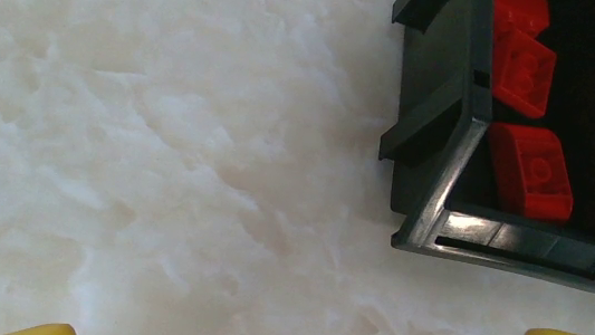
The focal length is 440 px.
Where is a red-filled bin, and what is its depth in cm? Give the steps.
Location: (529, 162)
Edges: (495, 178), (564, 166)
Size in the image = sqrt((564 - 495)**2 + (178 - 166)**2) = 70 px
Actual size ~ 3.6 cm
Depth = focal length * actual size / size in the image = 440 * 3.6 / 70 = 22.6 cm
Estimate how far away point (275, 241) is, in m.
0.20
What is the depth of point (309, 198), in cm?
21.6
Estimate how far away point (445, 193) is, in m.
0.18
